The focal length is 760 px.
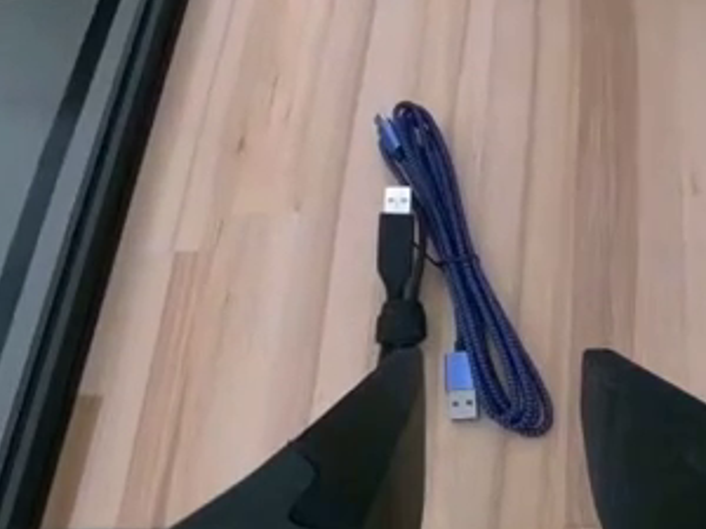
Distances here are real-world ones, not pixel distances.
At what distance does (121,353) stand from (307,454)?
34.6 centimetres

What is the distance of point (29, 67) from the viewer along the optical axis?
1.983m

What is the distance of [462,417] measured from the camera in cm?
31.2

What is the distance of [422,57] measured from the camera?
0.400 m

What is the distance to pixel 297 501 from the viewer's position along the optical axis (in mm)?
64

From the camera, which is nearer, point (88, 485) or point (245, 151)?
point (88, 485)

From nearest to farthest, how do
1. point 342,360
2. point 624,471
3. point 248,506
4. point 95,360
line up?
point 248,506, point 624,471, point 342,360, point 95,360

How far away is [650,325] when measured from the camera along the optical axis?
299 millimetres

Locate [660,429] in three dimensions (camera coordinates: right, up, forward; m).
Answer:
(0.032, -0.017, 0.076)

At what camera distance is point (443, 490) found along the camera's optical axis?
12.12 inches

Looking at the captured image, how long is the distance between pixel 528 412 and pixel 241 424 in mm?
134

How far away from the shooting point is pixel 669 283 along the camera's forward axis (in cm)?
30.2

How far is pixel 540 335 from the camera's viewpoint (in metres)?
0.317

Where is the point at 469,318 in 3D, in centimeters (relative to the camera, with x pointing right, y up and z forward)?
(5.0, -2.3, 32.2)

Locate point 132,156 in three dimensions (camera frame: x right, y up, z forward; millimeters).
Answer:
(-123, 61, 447)

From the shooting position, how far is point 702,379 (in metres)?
0.283

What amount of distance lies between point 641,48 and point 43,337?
0.329 metres

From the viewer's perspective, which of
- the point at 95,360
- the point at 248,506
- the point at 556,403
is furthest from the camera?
the point at 95,360

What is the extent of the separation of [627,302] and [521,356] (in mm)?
50

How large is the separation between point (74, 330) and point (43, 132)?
1602 mm

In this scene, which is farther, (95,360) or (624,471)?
(95,360)

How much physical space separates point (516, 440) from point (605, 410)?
0.727 ft

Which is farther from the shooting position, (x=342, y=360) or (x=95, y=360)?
(x=95, y=360)
